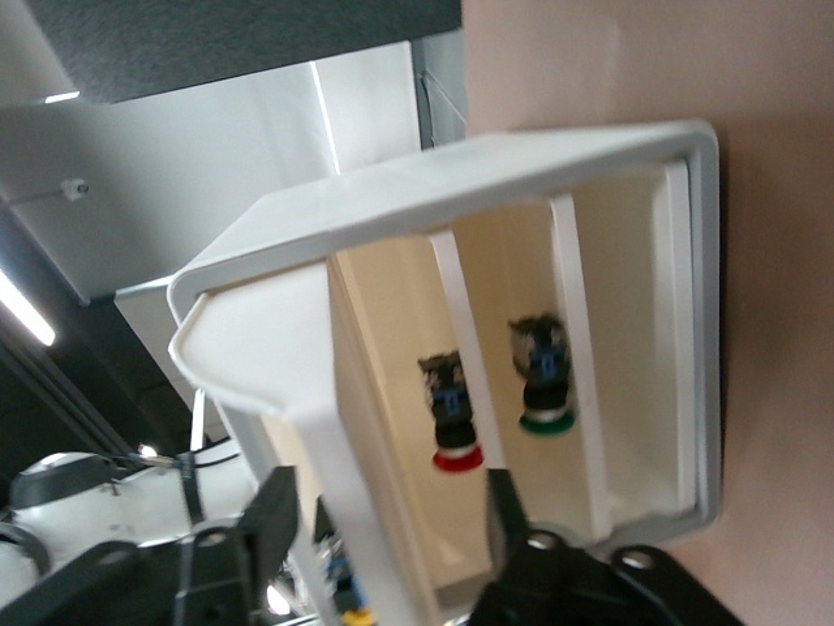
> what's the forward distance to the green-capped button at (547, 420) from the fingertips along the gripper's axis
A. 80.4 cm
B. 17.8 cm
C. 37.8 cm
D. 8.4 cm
B.
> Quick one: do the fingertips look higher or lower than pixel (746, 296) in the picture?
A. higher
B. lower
B.
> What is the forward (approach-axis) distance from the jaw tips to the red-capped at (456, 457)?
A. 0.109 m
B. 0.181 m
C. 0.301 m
B.
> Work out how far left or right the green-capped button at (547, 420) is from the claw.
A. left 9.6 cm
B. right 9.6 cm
B.
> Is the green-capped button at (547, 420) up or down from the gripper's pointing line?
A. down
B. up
A.
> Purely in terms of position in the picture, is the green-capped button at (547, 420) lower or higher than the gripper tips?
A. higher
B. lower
A.
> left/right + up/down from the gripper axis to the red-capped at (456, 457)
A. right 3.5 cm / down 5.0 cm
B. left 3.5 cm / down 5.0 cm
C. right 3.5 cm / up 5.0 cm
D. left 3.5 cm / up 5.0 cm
A.
